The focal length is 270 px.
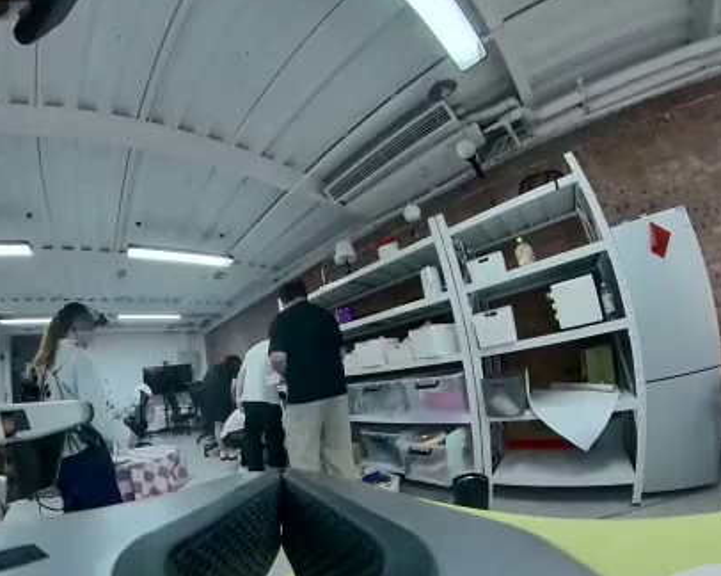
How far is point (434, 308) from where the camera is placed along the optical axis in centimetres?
227.6

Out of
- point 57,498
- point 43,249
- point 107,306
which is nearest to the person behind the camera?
point 57,498

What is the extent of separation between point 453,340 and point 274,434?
5.650ft

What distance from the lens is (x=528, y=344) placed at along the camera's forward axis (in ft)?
5.29

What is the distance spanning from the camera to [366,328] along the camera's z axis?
267.0cm

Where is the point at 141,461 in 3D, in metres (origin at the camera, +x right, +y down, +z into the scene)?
(-1.146, 0.926, 0.919)

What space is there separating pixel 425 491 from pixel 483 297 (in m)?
1.63

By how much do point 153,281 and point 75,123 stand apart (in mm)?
3206

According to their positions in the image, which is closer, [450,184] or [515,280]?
[515,280]

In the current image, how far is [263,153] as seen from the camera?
2.22 meters

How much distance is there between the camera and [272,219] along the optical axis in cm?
320.2

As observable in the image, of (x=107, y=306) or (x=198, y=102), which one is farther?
(x=107, y=306)

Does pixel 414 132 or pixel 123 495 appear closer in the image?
pixel 123 495

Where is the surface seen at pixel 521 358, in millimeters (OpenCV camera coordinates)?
(1344, 518, 2121)

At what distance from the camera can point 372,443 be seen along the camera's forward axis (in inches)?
84.42

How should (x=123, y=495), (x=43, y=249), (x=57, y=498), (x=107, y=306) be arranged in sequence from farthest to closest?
(x=107, y=306), (x=43, y=249), (x=57, y=498), (x=123, y=495)

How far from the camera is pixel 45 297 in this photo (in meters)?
2.60

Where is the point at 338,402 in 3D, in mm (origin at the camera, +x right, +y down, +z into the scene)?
(-122, 752, 1668)

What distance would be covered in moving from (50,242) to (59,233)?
0.816 feet

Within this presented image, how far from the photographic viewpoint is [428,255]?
92.37 inches

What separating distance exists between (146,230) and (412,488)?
3.85m

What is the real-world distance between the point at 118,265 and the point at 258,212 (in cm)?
224.9

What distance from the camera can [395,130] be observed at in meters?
2.31
